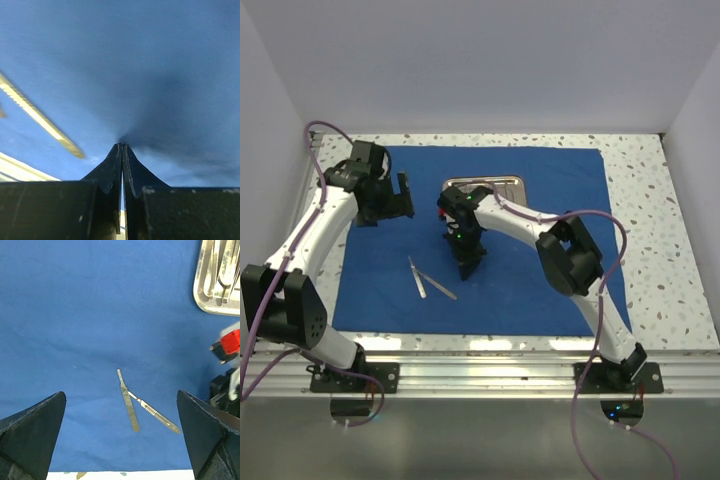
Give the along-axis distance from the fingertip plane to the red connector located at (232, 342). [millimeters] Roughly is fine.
60 millimeters

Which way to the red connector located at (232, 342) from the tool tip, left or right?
right

